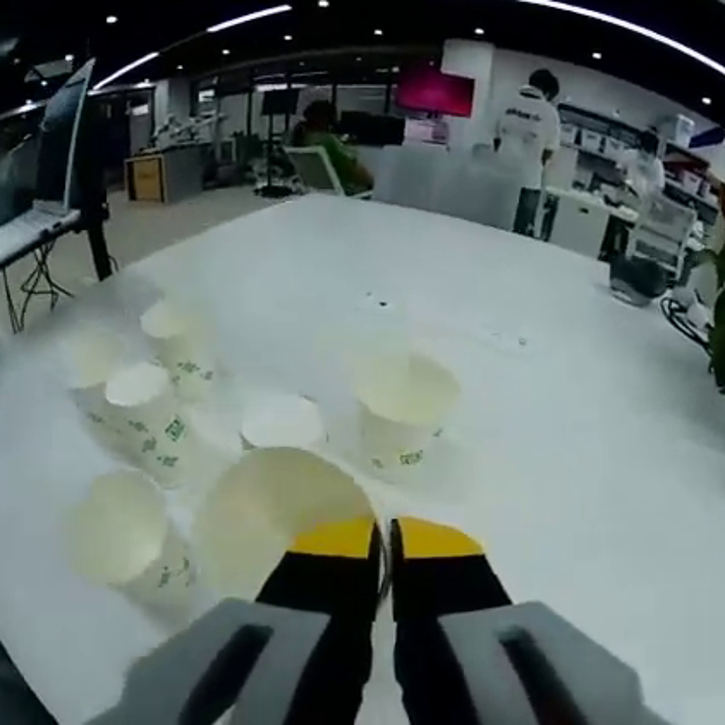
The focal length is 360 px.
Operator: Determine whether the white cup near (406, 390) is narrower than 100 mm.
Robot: yes
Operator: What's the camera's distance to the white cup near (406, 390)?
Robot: 25 cm
